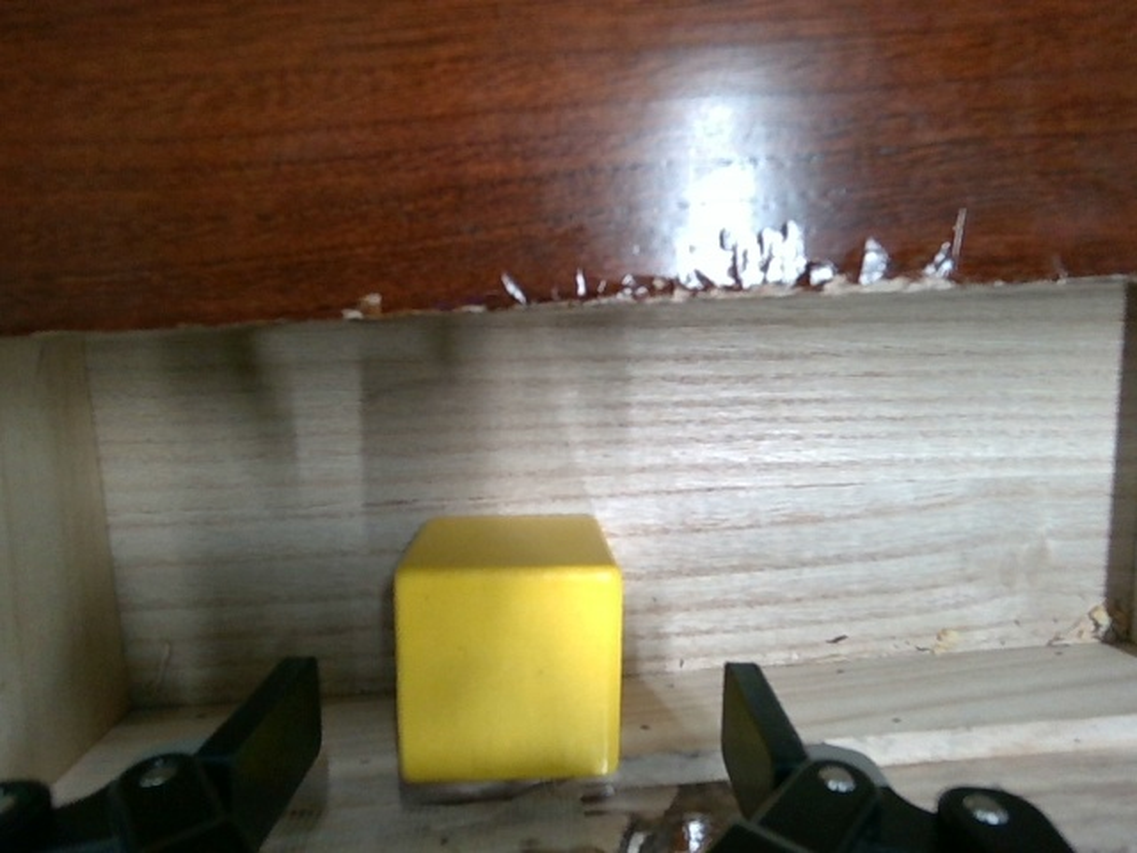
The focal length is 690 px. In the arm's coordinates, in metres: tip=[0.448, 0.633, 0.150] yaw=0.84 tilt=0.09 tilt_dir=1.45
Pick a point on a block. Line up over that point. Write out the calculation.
Block: at (510, 649)
Where the gripper would land: (527, 679)
Gap right in the picture ≈ -0.004 m
Gap up in the picture ≈ 0.012 m
Picture right, in the arm's axes = (cos(yaw), sin(yaw)) = (cos(0.84), sin(0.84)) = (0.667, 0.745)
Picture up, in the arm's axes = (-sin(yaw), cos(yaw)) = (-0.745, 0.667)
Move = gap right × picture right + gap up × picture up = -0.004 × (0.667, 0.745) + 0.012 × (-0.745, 0.667) = (-0.012, 0.005) m
Target = tip + move = (0.448, 0.633) + (-0.012, 0.005) = (0.436, 0.638) m
Distance to move = √((-0.012)² + 0.005²) = 0.013 m
Lined up before the move (within 0.02 m)? 0.013 < 0.02, so yes
